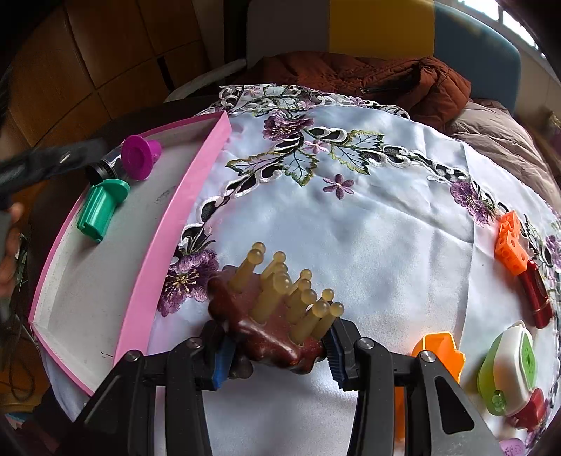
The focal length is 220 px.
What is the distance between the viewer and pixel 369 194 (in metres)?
0.17

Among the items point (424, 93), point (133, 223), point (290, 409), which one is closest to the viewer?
point (290, 409)

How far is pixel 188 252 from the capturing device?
6.09 inches

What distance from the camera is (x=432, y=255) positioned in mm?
134

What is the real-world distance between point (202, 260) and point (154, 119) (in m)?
0.43

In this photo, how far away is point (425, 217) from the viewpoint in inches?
5.96

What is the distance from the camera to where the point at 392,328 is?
11.3 centimetres

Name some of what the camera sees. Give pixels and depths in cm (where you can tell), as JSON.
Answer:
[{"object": "pink-walled tray", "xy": [168, 239], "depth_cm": 14.2}, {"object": "magenta flared cup", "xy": [139, 157], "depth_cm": 20.0}, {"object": "red cylinder", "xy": [535, 295]}, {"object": "white embroidered tablecloth", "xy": [351, 228], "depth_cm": 15.1}, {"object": "orange block", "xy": [510, 242]}, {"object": "green-white gadget", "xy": [508, 368]}]

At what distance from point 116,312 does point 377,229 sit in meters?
0.21

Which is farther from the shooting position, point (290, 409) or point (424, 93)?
point (424, 93)

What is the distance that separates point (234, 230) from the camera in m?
0.16

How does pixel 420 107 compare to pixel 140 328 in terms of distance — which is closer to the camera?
pixel 140 328

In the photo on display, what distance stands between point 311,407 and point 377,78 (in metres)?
0.61

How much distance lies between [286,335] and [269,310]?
1.2cm

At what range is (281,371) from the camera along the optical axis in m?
0.11

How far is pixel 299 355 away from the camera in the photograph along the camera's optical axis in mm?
75

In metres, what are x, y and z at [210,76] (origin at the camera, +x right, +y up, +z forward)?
(-0.258, 0.637, 0.599)

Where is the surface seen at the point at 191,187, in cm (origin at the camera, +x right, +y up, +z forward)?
(-7.5, 4.9, 16.9)
